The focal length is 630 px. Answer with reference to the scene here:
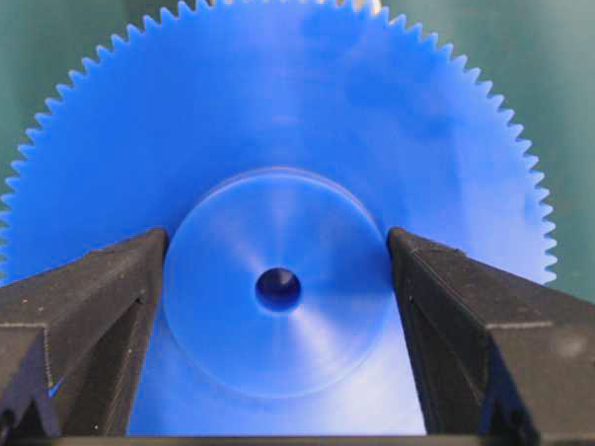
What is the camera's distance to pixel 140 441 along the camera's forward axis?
0.08 m

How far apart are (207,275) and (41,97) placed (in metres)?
0.17

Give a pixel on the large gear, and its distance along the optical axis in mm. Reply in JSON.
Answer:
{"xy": [284, 126], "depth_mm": 161}

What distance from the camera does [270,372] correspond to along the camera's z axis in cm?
15.9

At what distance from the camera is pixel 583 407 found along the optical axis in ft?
0.25

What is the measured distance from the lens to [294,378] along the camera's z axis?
0.16m

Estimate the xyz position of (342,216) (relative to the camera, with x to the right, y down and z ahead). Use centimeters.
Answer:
(1.1, -0.2, 15.4)

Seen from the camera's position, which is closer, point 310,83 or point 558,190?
point 310,83

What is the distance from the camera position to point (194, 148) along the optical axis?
0.16 m

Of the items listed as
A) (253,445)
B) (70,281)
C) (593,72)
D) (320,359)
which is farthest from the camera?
(593,72)

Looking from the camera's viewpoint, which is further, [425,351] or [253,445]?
[425,351]

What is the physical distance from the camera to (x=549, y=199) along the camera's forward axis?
248 mm

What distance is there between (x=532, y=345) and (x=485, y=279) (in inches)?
1.02

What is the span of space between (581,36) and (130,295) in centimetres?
20.1

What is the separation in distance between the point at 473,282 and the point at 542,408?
3.7cm

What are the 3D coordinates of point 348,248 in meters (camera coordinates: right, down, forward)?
(0.013, 0.006, 0.155)

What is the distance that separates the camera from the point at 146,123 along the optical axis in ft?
0.53

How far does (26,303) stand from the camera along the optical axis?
0.323ft
